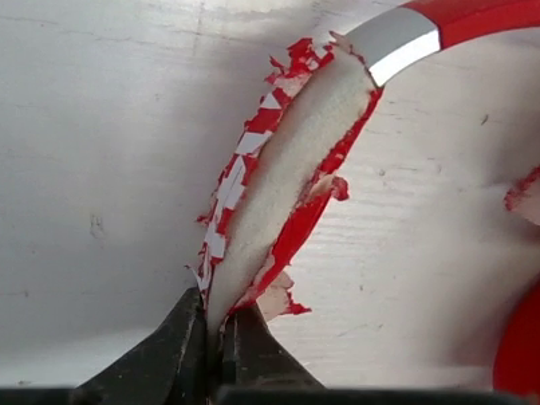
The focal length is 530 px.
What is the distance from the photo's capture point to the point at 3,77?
0.112 metres

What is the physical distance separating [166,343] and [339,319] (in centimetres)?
8.1

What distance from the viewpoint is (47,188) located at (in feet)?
0.403

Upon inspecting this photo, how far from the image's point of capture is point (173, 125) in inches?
5.03

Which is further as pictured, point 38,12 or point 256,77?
point 256,77

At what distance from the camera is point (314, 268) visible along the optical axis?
15.7cm

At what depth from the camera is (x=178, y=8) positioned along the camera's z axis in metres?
0.119

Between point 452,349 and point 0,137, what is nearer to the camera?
point 0,137

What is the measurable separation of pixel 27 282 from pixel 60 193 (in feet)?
0.084

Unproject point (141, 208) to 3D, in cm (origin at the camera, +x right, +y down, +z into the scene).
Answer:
(-3.3, 0.2, 13.3)

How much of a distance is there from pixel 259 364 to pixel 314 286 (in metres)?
0.071

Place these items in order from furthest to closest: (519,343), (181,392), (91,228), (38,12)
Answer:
(519,343)
(91,228)
(38,12)
(181,392)

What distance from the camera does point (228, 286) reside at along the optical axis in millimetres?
113

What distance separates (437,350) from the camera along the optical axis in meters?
0.188

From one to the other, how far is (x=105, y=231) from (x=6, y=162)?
2.8cm

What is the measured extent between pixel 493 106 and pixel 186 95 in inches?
3.51

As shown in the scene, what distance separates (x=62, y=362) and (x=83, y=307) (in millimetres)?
19

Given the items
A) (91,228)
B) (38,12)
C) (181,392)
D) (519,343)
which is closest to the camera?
(181,392)

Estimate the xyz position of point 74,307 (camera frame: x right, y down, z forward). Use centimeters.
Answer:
(-5.2, 2.8, 13.6)

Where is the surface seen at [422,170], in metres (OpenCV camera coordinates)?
(0.044, -0.009, 0.157)

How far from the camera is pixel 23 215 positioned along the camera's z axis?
0.404 feet

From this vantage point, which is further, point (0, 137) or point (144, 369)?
point (0, 137)

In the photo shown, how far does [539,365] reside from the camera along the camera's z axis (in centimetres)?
17.0
